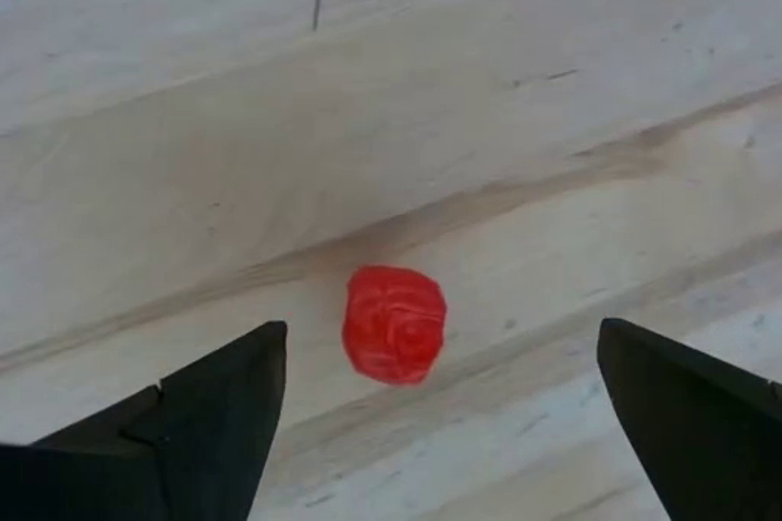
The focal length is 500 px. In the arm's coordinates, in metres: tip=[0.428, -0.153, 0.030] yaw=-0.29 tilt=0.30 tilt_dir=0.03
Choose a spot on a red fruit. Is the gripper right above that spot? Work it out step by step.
Red fruit: pixel (394, 325)
Where the gripper would land: (429, 324)
Gap right in the image: about -0.009 m
Gap up in the image: about 0.001 m
Image right, in the arm's axes = (cos(yaw), sin(yaw)) = (cos(-0.29), sin(-0.29)) = (0.958, -0.286)
Image up, in the arm's axes = (-sin(yaw), cos(yaw)) = (0.286, 0.958)
Move = gap right * image right + gap up * image up = -0.009 * (0.958, -0.286) + 0.001 * (0.286, 0.958) = (-0.008, 0.004) m
Target = tip + move = (0.428, -0.153) + (-0.008, 0.004) = (0.420, -0.149) m
Length of the move = sqrt((-0.008)^2 + 0.004^2) = 0.009 m
Lined up (within 0.02 m)? 0.009 < 0.02, so yes
